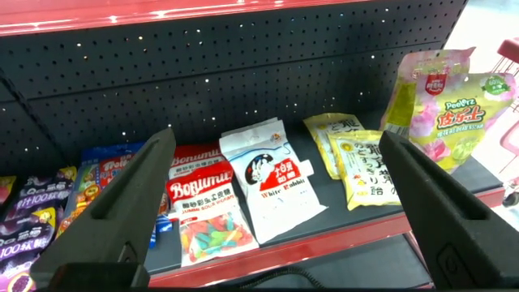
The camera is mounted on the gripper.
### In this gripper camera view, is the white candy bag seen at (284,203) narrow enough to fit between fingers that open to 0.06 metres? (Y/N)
N

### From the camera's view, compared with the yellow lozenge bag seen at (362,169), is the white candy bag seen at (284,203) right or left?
left

